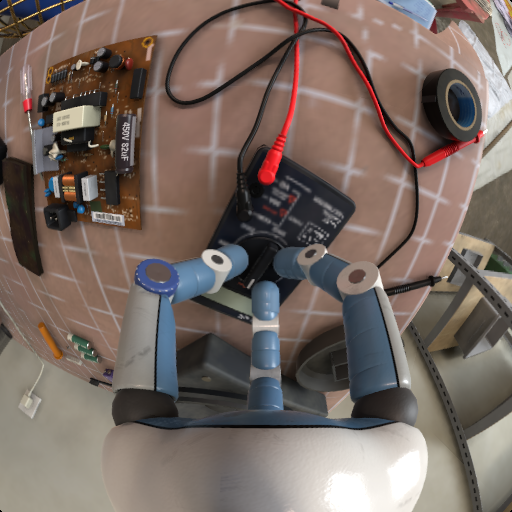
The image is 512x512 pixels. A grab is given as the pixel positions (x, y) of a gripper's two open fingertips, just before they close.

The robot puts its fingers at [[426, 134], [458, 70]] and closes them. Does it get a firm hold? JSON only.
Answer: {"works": true}

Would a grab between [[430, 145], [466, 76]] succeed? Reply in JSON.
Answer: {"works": true}

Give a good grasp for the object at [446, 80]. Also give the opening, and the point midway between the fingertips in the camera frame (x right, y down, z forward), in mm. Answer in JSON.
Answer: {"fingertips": [[427, 133], [452, 66]], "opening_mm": 75, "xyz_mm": [140, -119, 88]}

